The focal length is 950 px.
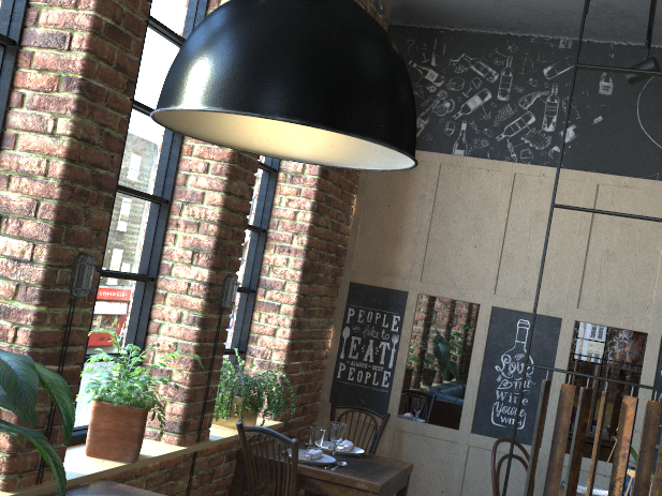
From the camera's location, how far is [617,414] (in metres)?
5.43

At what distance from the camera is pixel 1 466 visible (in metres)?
2.85

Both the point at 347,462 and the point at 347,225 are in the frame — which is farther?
the point at 347,225

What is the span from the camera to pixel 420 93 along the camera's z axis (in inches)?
234

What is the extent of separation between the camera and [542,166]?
566 centimetres

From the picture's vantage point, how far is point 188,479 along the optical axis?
4144 mm

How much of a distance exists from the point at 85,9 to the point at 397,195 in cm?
325

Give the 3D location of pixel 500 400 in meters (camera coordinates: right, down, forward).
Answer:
(1.01, 0.90, 5.62)

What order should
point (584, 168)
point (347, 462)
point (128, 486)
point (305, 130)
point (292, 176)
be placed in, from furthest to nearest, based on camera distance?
point (584, 168) → point (292, 176) → point (347, 462) → point (128, 486) → point (305, 130)

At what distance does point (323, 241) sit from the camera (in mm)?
5484

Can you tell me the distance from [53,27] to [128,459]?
1.60 m

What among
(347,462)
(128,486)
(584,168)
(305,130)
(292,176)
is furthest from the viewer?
(584,168)

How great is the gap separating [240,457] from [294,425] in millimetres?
892

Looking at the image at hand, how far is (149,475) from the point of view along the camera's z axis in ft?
12.4

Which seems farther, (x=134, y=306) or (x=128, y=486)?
(x=134, y=306)

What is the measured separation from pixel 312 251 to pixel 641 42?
7.52 ft

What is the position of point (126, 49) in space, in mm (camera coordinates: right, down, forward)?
(-675, -652, 3097)

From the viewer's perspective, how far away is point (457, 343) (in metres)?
5.72

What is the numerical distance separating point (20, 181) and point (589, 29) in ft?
12.2

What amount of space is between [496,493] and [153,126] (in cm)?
275

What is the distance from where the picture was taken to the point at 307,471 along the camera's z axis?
4541mm

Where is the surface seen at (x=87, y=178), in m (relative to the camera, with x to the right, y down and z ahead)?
(-0.78, -0.22, 3.00)

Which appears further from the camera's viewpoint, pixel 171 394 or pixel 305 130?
pixel 171 394
